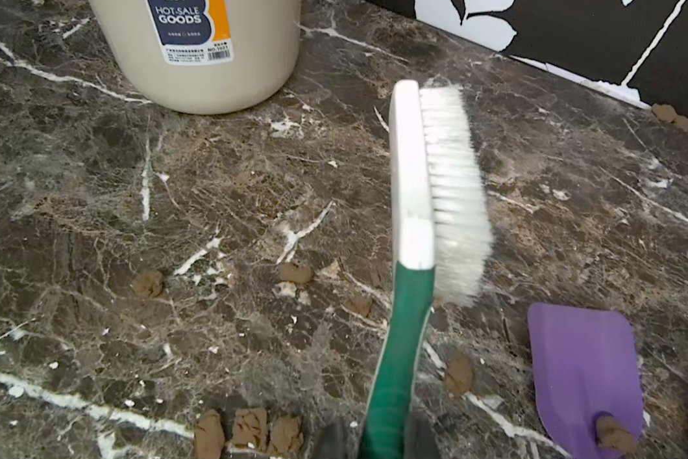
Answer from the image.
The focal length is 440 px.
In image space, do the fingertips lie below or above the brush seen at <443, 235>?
below
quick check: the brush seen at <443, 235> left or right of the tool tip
right
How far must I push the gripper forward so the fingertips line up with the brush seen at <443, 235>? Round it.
5 cm
